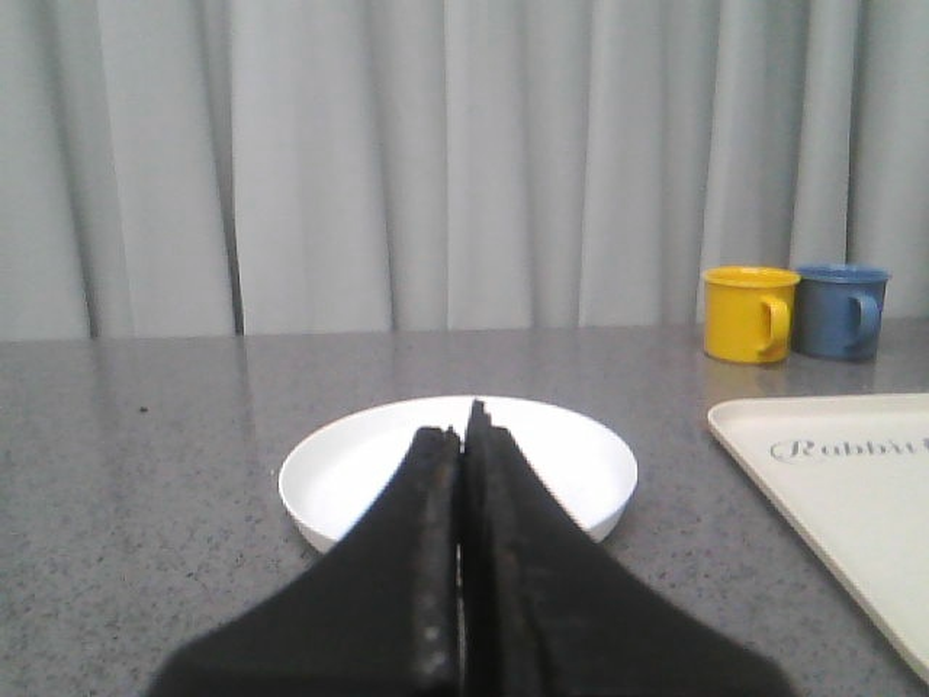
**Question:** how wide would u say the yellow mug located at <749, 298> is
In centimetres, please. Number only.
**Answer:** 6.9

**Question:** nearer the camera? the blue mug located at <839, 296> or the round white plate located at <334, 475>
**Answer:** round white plate

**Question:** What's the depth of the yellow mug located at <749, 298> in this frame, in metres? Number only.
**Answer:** 0.570

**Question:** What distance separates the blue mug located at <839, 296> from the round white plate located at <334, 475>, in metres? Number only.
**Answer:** 0.427

